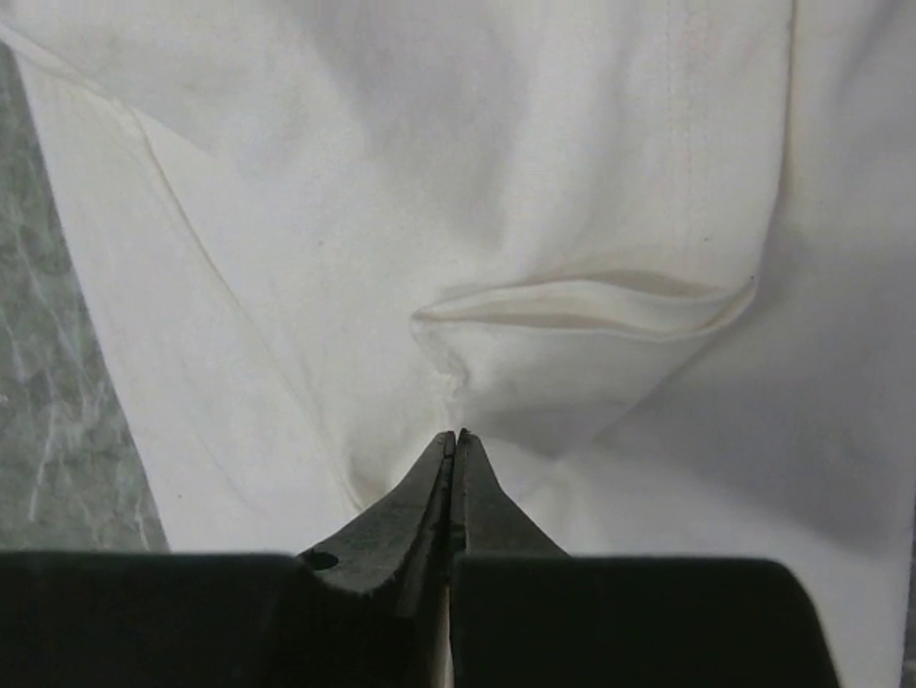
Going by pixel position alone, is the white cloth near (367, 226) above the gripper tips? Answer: yes
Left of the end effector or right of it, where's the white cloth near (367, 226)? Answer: left
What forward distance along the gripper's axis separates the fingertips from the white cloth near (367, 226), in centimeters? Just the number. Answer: 4.2
